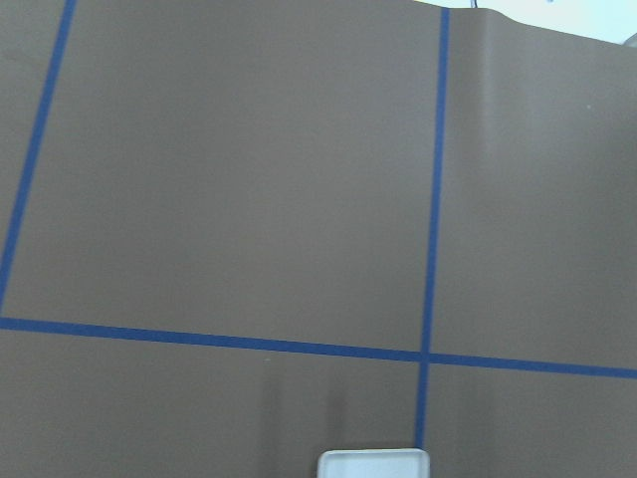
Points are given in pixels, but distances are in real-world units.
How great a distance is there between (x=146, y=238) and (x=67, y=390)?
0.153 meters

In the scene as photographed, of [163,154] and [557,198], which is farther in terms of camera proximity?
[557,198]

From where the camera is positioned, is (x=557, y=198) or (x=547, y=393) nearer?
(x=547, y=393)

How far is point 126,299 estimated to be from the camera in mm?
435

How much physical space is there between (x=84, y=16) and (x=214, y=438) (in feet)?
1.450

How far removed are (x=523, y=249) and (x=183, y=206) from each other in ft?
1.180

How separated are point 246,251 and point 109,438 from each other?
8.15 inches

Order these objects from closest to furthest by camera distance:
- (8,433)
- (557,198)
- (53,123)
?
(8,433) < (53,123) < (557,198)

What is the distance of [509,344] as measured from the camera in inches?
18.90

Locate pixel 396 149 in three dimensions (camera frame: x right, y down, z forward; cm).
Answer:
(8.4, -9.9, 50.0)

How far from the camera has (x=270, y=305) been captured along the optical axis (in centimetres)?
45.3

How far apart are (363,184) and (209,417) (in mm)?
274

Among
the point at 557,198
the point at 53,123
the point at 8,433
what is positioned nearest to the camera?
the point at 8,433

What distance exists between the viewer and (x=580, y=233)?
1.689 feet

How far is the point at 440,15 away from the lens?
1.768 ft

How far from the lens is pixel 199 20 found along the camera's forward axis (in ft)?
1.621

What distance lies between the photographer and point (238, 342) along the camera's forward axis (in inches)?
17.41

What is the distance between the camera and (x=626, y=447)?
0.479 meters

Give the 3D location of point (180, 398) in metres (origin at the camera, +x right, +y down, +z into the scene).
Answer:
(-0.127, 0.145, 0.427)

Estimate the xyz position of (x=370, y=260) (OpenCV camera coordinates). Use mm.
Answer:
(53, 19, 475)

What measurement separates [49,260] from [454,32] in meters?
0.496

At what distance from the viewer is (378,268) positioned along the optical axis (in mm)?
474

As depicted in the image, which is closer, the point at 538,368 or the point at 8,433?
the point at 8,433
